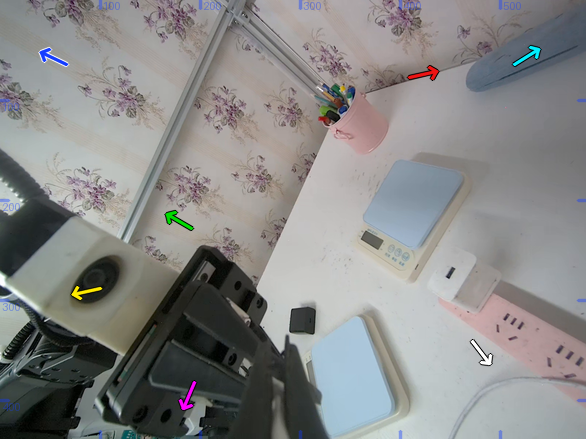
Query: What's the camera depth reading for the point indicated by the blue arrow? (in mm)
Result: 476 mm
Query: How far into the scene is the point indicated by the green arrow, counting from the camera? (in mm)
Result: 658 mm
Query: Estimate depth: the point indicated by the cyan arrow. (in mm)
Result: 354 mm
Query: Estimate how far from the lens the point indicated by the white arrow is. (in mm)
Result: 296 mm
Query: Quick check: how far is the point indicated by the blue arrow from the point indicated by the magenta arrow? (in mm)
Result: 711 mm
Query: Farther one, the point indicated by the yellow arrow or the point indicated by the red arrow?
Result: the point indicated by the red arrow
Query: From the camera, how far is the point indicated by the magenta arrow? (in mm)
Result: 149 mm
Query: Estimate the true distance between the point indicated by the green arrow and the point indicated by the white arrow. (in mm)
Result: 694 mm
